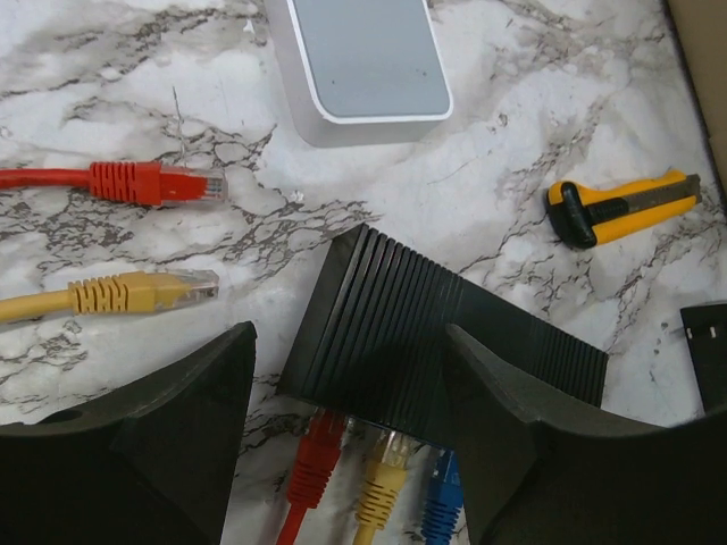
1. What's the depth to pixel (60,336)?
140mm
2. the depth at pixel (294,122)?
186mm
3. what depth is pixel (219,299) at
163mm
4. Pixel (690,240) or pixel (437,459): which one is nearer the camera?
pixel (437,459)
5. How far into the scene is pixel (541,516), counting from the camera?
67mm
6. For the log: distance between pixel (437,459) and pixel (219,299)?
107mm
7. Pixel (167,85) — depth?
167mm
